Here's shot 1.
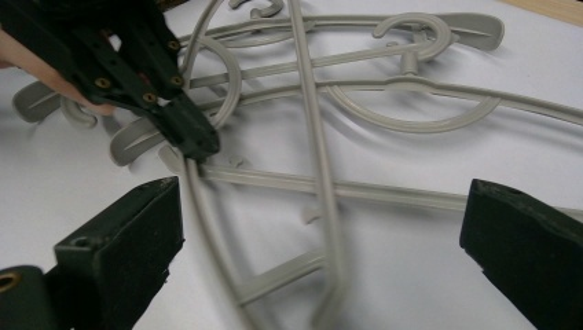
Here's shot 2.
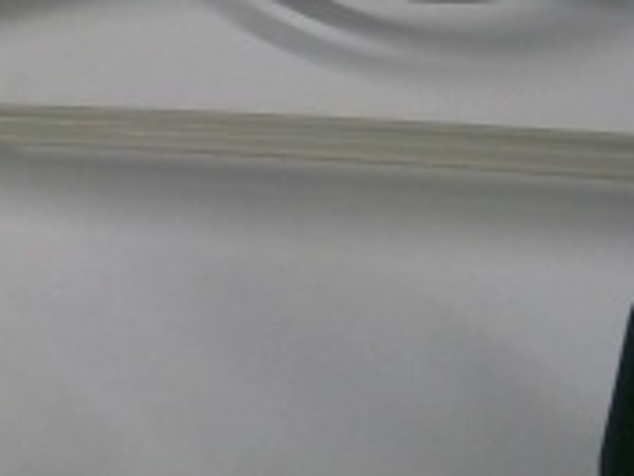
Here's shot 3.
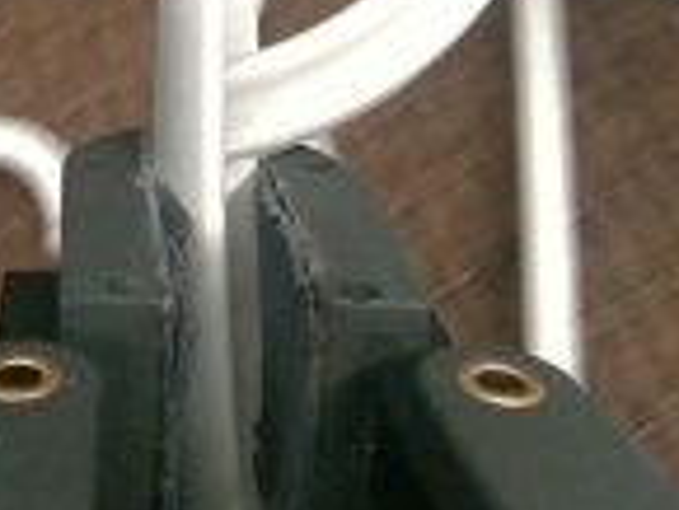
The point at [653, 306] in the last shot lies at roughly 11 inches from the camera.
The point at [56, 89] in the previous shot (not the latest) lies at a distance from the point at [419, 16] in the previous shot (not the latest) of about 4 inches.
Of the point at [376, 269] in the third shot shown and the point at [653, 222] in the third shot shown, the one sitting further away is the point at [653, 222] in the third shot shown.
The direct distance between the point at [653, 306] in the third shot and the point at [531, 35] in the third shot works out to 3 inches.
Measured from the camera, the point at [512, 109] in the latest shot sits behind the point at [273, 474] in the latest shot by 9 inches.
